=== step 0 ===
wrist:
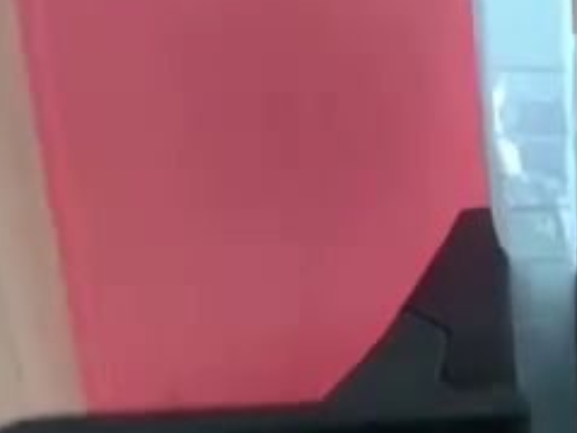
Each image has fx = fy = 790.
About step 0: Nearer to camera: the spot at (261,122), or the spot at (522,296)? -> the spot at (522,296)
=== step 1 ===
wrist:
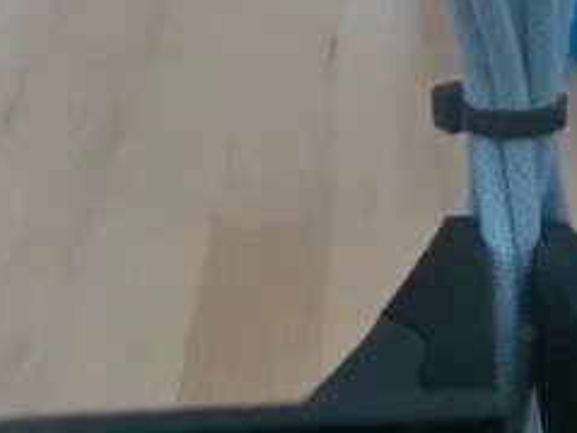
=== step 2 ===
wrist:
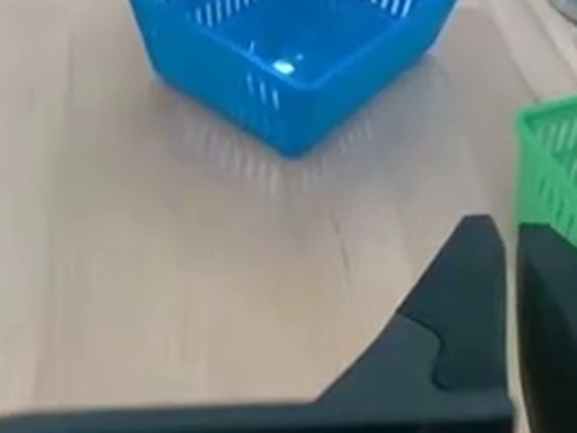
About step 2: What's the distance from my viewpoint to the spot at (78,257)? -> about 0.326m
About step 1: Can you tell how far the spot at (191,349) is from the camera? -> about 0.289m
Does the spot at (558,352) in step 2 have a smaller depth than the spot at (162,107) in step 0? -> yes
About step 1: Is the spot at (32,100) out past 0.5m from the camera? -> no
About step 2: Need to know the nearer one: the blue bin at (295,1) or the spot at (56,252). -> the spot at (56,252)
